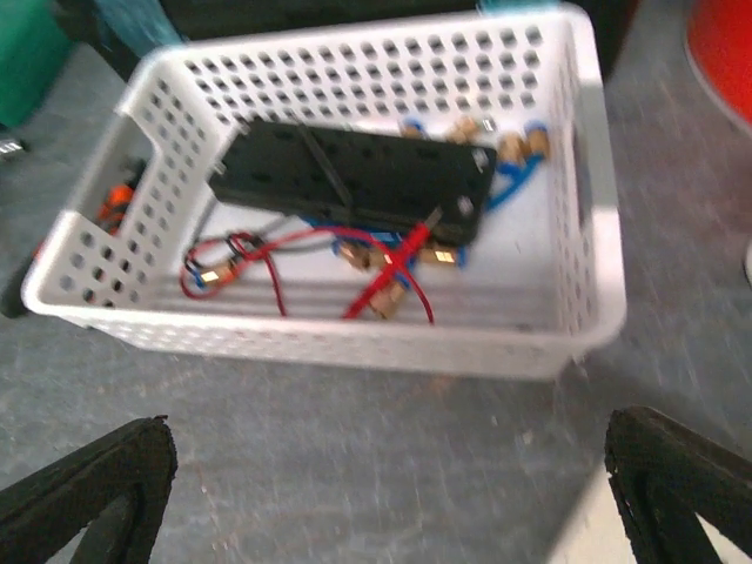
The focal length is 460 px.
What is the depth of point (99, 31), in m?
0.316
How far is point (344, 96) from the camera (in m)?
0.330
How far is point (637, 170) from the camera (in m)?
0.297
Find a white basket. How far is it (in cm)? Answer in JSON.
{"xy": [536, 300], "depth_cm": 26.7}
